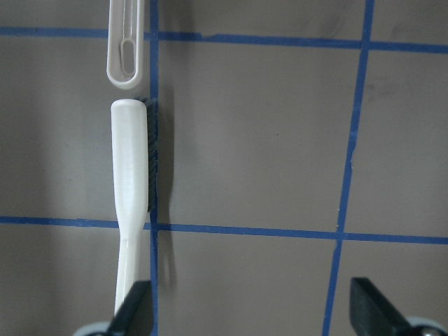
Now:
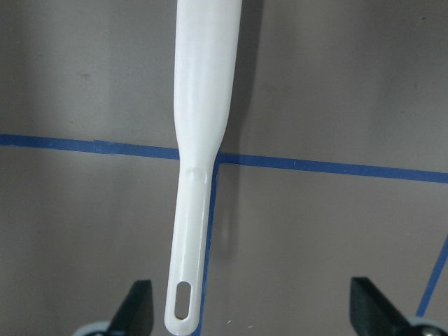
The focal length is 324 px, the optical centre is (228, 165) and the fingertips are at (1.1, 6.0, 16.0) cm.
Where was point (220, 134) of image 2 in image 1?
[143, 217]
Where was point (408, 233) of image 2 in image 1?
[299, 276]
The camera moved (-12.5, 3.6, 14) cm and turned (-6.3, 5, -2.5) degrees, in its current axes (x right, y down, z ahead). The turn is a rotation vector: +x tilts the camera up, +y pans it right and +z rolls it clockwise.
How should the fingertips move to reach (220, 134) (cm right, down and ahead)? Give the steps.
Same point in image 1: (143, 217)
Lens distortion: small
Corrected for the turn = (143, 217) rotated by (6.3, -5, 2.5) degrees = (112, 177)
Shift in x = 112 - 220 = -108 px
Pixels from centre = 112 - 228 = -116 px
Depth = (focal length * move right - pixels from centre * move ahead) / shift = (324 * (-12.5) - (-116) * 14) / (-108) = (-4050 - (-1624)) / (-108) = -2426 / (-108) = 22.5 cm
Right of the camera = (x - centre x) * depth / focal length = (220 - 228) * 22.5 / 324 = -0.6 cm
Down from the camera = (y - centre y) * depth / focal length = (134 - 165) * 22.5 / 324 = -2.2 cm
From the fingertips = (right, down, depth) - fingertips = (-0.6, -2.2, 22.5) - (1.1, 6.0, 16.0) = (-1.7, -8.2, 6.5) cm
Would closing now pinch that exact spot? no
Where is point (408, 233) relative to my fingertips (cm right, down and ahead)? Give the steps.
Same point in image 1: (299, 276)
Lens distortion: small
Corrected for the turn = (299, 276) rotated by (6.3, -5, 2.5) degrees = (264, 238)
Shift in x = 264 - 408 = -144 px
Pixels from centre = 264 - 228 = 36 px
Depth = (focal length * move right - pixels from centre * move ahead) / shift = (324 * (-12.5) - 36 * 14) / (-144) = (-4050 - 504) / (-144) = -4554 / (-144) = 31.6 cm
Right of the camera = (x - centre x) * depth / focal length = (408 - 228) * 31.6 / 324 = 17.6 cm
Down from the camera = (y - centre y) * depth / focal length = (233 - 165) * 31.6 / 324 = 6.6 cm
From the fingertips = (right, down, depth) - fingertips = (17.6, 6.6, 31.6) - (1.1, 6.0, 16.0) = (16.5, 0.6, 15.6) cm
Would closing now pinch that exact spot? no
